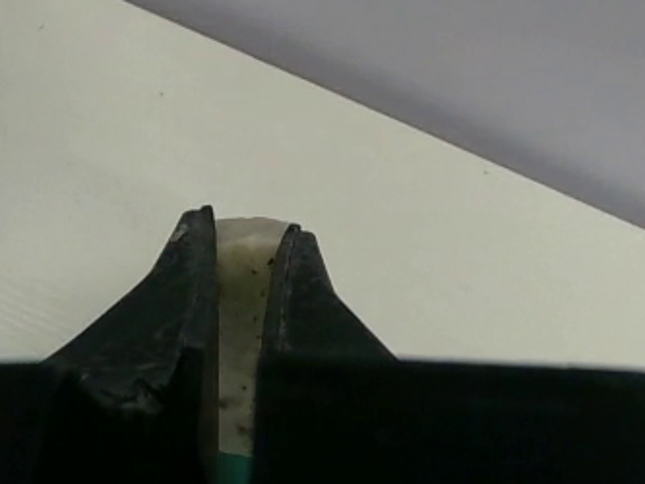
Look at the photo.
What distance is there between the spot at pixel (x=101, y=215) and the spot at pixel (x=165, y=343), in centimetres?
20.6
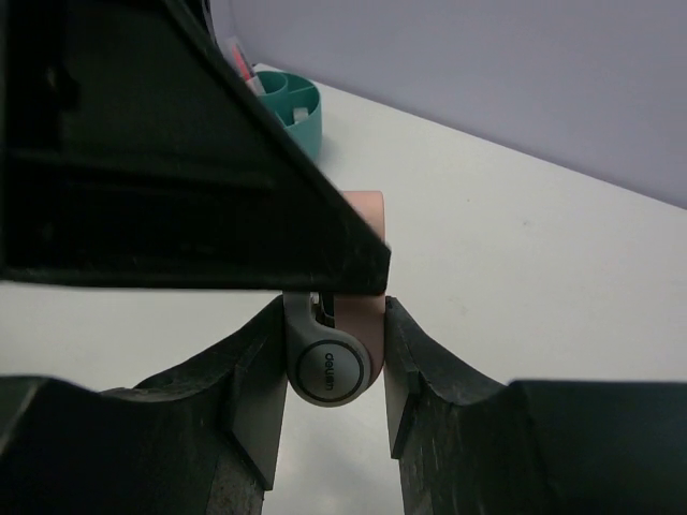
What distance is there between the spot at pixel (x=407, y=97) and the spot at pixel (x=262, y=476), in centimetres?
70.0
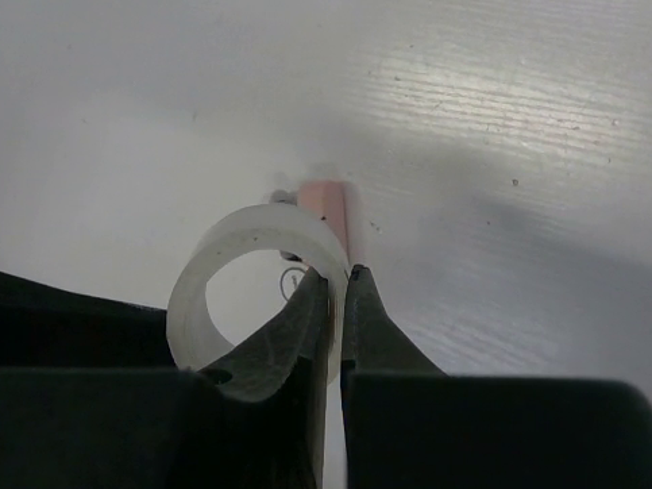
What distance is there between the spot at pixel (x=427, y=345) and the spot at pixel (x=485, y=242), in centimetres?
6.3
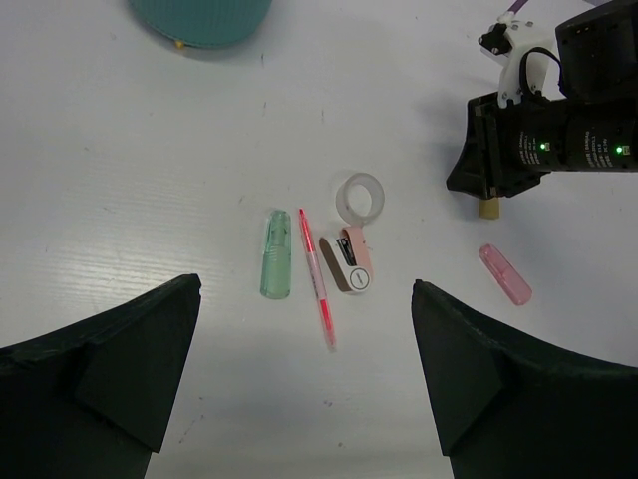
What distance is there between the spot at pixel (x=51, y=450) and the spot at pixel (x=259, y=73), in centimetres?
40.2
